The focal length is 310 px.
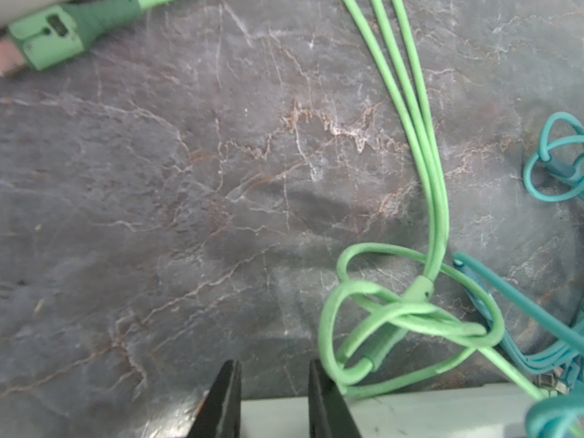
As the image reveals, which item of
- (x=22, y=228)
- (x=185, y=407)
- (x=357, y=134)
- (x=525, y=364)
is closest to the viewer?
(x=22, y=228)

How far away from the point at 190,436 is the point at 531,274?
0.695 ft

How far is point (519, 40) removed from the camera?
18.3cm

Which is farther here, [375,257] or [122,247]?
[375,257]

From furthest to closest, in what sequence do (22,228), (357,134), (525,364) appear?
(525,364)
(357,134)
(22,228)

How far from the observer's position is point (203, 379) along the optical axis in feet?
0.336

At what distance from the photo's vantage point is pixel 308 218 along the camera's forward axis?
119 millimetres

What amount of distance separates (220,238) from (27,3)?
0.077 metres

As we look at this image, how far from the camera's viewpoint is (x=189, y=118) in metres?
0.096

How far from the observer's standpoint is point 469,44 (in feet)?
0.530

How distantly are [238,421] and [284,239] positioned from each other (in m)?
0.055

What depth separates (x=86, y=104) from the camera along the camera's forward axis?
82 mm

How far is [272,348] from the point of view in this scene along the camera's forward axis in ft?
0.374

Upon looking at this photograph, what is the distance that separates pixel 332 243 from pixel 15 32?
114 millimetres

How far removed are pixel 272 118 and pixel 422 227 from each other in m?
0.088

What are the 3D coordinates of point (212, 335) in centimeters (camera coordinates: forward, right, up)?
(10.3, -2.7, -3.6)

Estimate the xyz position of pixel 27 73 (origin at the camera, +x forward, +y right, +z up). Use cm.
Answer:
(7.5, -7.0, 3.6)

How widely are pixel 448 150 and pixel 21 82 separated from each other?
0.169 meters

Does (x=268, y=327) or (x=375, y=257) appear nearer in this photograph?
(x=268, y=327)

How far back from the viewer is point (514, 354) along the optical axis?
183 mm

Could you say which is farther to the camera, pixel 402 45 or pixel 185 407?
pixel 402 45

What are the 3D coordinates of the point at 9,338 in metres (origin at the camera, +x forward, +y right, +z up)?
(0.077, -0.074, -0.029)

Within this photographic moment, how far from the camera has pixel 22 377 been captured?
79 millimetres
